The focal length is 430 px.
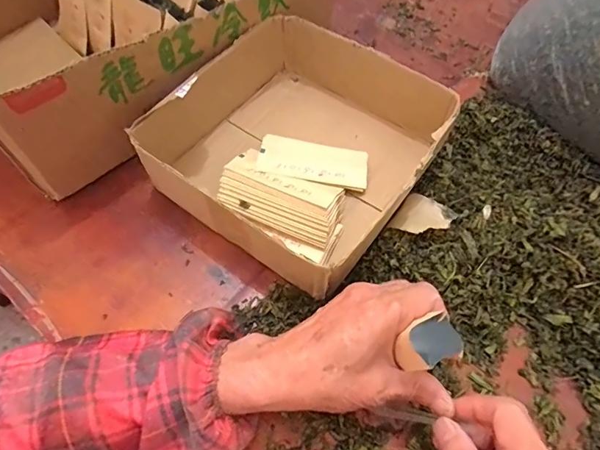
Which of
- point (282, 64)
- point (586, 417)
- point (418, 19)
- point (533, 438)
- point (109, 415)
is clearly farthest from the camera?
point (418, 19)

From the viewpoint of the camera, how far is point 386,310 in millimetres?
279

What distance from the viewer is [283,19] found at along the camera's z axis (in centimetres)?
44.4

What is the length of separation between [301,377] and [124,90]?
0.284 meters

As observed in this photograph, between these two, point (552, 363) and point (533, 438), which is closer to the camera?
point (533, 438)

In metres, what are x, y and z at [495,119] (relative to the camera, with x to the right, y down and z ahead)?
(0.214, -0.115, 0.461)

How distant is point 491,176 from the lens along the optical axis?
0.444 meters

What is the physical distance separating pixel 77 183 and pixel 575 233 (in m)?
0.459

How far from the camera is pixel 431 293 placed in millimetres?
292

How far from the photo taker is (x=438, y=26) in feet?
1.832

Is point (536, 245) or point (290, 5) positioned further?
point (290, 5)

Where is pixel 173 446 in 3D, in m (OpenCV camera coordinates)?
(-0.086, 0.150, 0.291)

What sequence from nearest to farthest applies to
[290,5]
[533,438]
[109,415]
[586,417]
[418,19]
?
[533,438], [109,415], [586,417], [290,5], [418,19]

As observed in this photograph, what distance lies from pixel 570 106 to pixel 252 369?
0.389 metres

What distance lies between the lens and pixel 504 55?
0.489 meters

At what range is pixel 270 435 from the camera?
0.334m

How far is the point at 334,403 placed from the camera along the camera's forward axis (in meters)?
0.283

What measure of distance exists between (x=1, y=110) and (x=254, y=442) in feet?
1.019

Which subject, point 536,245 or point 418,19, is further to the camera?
point 418,19

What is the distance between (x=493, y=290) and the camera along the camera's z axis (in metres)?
0.371

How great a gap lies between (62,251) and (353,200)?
0.920 feet

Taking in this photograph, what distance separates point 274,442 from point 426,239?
8.32 inches

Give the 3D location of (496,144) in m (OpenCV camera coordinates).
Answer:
(0.212, -0.087, 0.455)
